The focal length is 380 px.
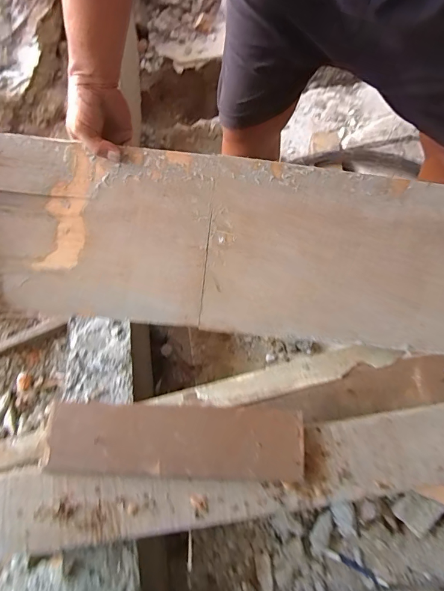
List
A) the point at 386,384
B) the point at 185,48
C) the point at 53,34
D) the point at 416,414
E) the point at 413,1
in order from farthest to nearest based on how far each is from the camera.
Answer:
the point at 53,34 → the point at 185,48 → the point at 386,384 → the point at 416,414 → the point at 413,1

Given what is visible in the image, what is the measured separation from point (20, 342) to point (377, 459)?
912 mm

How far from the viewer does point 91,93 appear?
0.453 metres

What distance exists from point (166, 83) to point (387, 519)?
5.068 feet

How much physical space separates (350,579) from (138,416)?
638 mm

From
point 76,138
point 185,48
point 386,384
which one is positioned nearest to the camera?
point 76,138

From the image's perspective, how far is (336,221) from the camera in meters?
0.518

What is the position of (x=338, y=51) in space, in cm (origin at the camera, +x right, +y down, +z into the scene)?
(15.2, -31.8, 49.0)

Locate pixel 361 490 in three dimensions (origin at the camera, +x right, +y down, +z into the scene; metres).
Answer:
(0.230, 0.320, 0.617)

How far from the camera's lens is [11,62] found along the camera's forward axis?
1401mm

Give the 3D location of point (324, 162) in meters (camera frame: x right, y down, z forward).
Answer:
(0.290, -0.376, 1.062)

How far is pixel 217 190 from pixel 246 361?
558 millimetres

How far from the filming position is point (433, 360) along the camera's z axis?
84.4 cm

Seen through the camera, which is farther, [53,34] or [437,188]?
[53,34]

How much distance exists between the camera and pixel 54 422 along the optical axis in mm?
637

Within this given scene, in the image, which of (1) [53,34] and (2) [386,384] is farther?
(1) [53,34]

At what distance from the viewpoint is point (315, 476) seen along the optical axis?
629 millimetres

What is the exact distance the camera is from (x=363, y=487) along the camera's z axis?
0.620 meters

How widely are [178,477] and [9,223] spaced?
0.462 metres

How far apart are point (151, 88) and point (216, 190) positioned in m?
1.131

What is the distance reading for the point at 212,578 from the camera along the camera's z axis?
0.855 metres

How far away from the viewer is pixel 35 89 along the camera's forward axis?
1.401m
